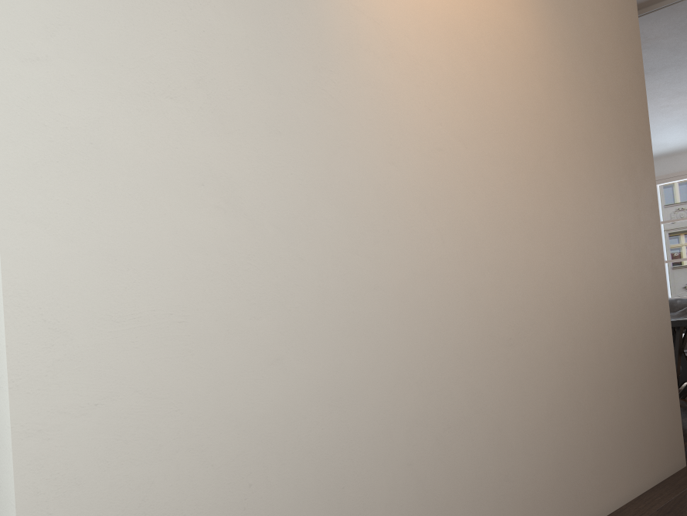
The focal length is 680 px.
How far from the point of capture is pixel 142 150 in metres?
1.34

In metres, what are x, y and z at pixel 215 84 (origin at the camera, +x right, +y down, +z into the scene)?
(-0.27, -0.37, 1.49)

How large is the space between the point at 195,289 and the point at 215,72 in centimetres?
47

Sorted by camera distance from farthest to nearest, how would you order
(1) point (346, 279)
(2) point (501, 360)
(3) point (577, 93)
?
(3) point (577, 93)
(2) point (501, 360)
(1) point (346, 279)

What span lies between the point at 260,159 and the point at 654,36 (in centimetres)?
462

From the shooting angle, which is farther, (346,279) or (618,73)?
(618,73)

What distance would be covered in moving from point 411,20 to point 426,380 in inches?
41.2

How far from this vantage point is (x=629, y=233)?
3.07 metres

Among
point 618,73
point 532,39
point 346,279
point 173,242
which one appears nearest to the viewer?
point 173,242

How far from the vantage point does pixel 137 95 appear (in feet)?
4.42

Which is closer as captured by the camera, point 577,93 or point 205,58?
point 205,58

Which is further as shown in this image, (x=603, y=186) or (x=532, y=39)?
(x=603, y=186)

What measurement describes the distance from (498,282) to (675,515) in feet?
3.92

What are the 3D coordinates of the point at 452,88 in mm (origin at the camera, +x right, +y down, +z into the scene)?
(340, -526, 2157)

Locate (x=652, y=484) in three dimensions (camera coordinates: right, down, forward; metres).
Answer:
(1.36, 0.99, 2.92)

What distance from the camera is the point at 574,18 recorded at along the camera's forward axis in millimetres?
2912

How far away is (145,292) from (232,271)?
0.21 m

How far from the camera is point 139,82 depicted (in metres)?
1.35

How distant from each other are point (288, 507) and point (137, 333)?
52 centimetres

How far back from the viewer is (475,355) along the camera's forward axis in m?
2.06

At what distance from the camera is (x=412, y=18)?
2048 millimetres

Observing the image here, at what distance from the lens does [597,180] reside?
2.88m

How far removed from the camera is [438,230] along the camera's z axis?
6.58ft
